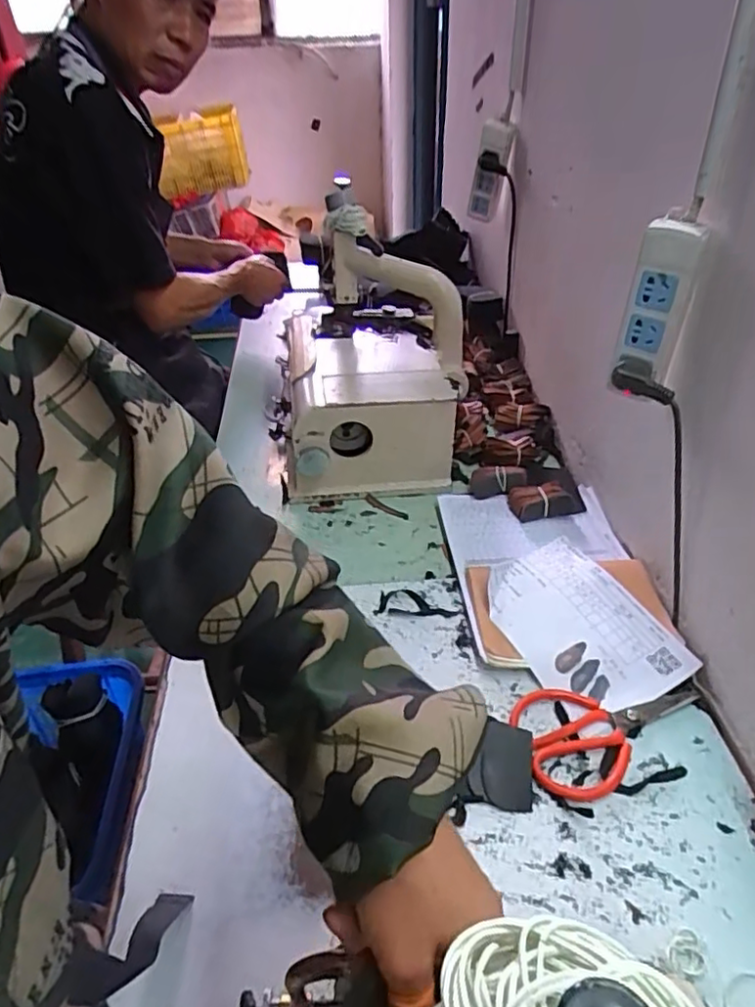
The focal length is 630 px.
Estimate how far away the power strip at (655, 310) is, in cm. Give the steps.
Opposite edges: (680, 219), (641, 377)
Actual size ~ 15.9 cm
Size in pixels = sqrt((680 - 641)**2 + (377 - 219)**2) = 163 px
Distance from the camera = focal length * actual size / size in pixels = 630 * 15.9 / 163 = 61.5 cm
